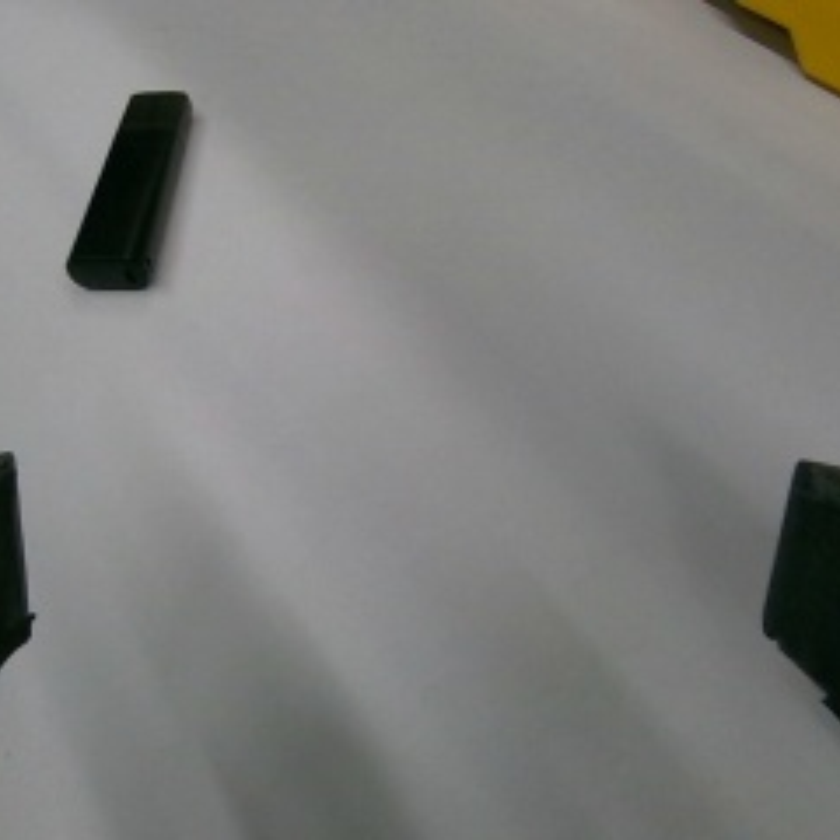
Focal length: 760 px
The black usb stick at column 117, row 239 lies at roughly 169 millimeters from the camera.
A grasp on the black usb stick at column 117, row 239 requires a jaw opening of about 18 millimeters.
